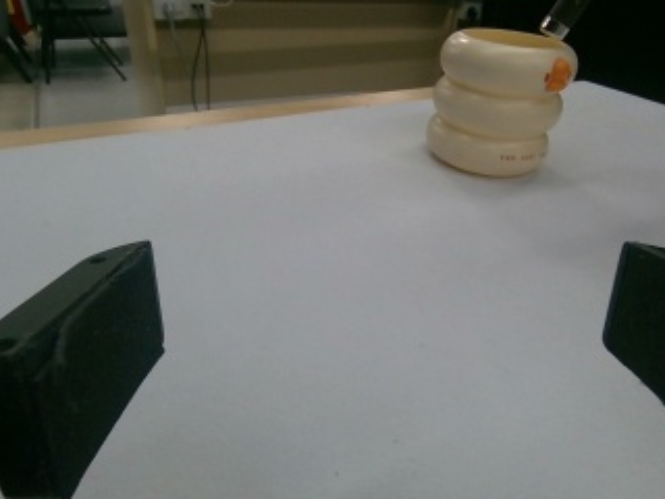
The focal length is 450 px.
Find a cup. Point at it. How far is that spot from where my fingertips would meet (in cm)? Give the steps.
Where the fingertips would meet: at (374, 257), depth: about 11.2 cm
Cup: at (510, 67), depth: about 31.8 cm
Ahead = object depth - fingertip depth = 31.8 - 11.2 = 20.6 cm
Right of the fingertips: about 11.5 cm
Down from the fingertips: about -13.1 cm
Straight-line distance = sqrt(ahead^2 + right^2 + down^2) = sqrt(20.6^2 + 11.5^2 + (-13.1)^2) = 27.0 cm
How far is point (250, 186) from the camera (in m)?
0.33
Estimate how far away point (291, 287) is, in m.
0.24
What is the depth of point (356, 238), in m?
0.28
